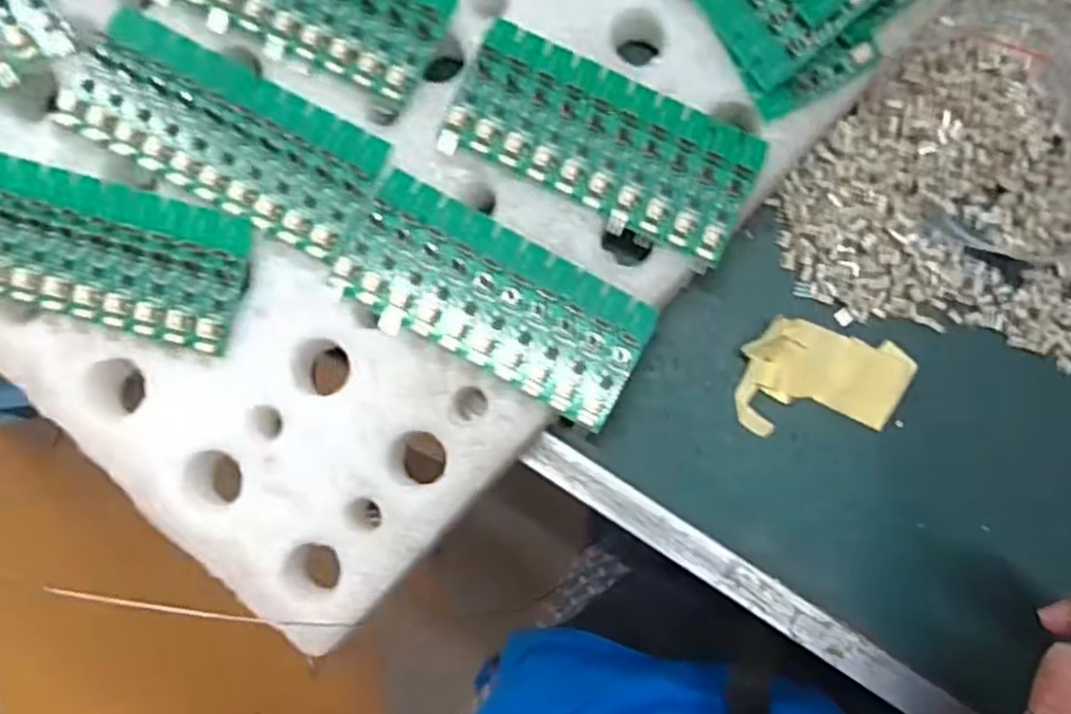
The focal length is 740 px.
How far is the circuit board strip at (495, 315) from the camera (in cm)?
33.5
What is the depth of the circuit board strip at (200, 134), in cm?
33.6
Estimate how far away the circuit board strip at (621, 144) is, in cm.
33.6
